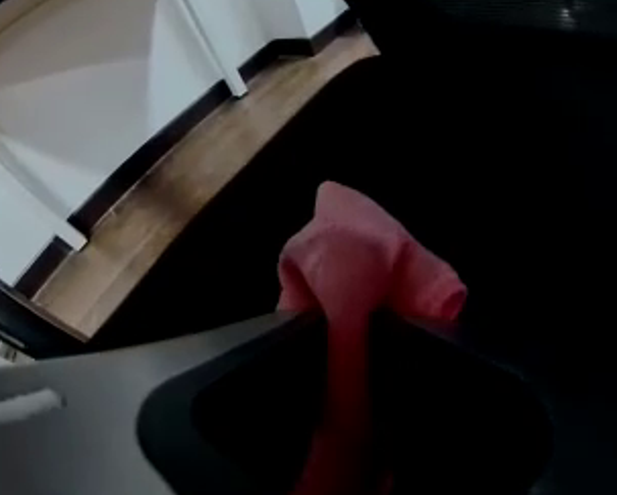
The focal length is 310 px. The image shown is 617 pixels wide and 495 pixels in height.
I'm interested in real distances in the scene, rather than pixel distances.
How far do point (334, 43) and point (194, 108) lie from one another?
0.748 meters

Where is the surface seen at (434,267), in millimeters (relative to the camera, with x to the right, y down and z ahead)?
(47, 9, 113)

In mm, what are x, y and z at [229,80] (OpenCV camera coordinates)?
(-375, -718, 1226)

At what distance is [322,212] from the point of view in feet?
0.411

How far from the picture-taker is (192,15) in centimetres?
97.8

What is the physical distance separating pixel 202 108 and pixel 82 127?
1.637 ft

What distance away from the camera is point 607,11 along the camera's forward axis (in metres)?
0.098

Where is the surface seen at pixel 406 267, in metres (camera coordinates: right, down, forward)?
(0.037, 0.009, 0.115)

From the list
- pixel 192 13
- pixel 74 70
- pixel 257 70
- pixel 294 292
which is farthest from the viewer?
pixel 257 70

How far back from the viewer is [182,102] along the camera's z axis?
117.5 cm

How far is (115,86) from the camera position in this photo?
962 millimetres

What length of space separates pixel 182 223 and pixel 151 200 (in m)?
0.228

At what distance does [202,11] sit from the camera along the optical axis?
98.3 centimetres

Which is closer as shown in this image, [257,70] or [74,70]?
[74,70]

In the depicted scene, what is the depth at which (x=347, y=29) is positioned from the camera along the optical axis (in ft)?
4.354

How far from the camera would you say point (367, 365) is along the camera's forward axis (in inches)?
4.46

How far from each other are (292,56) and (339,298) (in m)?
1.562

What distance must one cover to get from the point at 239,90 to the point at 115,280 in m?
0.922

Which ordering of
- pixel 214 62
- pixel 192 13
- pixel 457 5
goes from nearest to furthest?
pixel 457 5 < pixel 192 13 < pixel 214 62

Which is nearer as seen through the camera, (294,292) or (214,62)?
(294,292)

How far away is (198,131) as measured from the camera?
1238 mm

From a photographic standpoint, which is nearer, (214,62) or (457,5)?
(457,5)

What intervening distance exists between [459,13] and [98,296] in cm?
115.6
